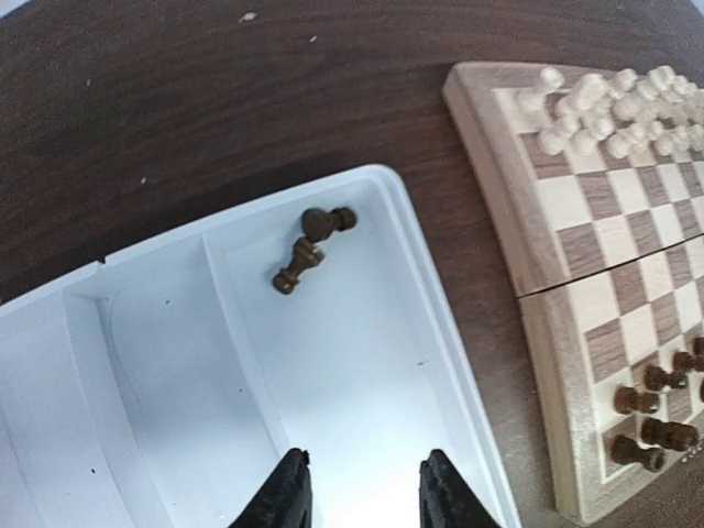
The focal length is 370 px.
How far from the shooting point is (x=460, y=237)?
0.655ft

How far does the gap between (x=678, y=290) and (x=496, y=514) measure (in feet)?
0.609

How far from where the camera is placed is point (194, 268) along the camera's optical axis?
0.173 m

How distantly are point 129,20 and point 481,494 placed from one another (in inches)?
15.40

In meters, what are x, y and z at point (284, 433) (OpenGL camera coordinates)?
(-0.037, -0.077, -0.165)

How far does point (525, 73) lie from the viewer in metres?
0.201

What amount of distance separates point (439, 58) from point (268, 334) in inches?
8.26

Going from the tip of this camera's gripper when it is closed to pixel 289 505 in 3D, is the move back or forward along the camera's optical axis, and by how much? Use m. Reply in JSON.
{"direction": "back", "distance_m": 0.025}

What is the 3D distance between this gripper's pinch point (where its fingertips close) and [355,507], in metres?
0.096

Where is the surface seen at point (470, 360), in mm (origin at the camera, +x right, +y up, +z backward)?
(57, -45, -188)

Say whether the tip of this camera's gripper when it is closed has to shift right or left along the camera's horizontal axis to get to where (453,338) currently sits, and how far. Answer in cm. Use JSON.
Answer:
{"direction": "right", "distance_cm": 3.6}

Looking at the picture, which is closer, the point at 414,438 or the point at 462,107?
the point at 414,438

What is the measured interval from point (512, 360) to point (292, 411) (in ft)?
0.394

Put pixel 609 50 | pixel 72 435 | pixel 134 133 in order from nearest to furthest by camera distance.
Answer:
1. pixel 72 435
2. pixel 134 133
3. pixel 609 50

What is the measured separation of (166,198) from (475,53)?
23.0 cm

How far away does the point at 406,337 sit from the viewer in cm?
18.3

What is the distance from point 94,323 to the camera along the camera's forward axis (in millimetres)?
157

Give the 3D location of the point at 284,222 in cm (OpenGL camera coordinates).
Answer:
(-3.7, 2.4, -17.2)

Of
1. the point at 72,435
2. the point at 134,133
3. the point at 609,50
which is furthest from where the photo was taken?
the point at 609,50

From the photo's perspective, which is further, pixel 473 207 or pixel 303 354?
pixel 473 207

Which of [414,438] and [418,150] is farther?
[418,150]

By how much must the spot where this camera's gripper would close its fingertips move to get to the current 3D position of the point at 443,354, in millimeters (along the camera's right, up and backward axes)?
(32, 20, -54)

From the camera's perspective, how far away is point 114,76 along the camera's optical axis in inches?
7.71

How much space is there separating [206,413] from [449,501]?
0.138m

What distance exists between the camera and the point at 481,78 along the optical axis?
195mm

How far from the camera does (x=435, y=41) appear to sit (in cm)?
22.7

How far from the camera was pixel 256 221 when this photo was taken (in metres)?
0.158
